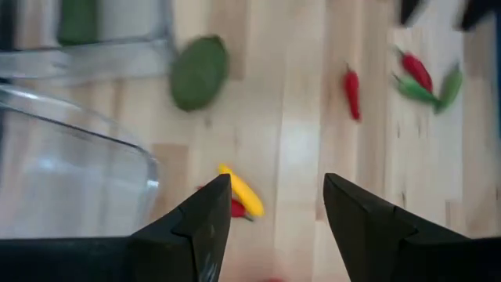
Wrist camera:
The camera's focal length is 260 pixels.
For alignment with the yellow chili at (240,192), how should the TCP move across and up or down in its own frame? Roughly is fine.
left: 3 centimeters and down: 8 centimeters

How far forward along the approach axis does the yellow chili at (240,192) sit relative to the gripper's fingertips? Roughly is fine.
approx. 13 centimeters

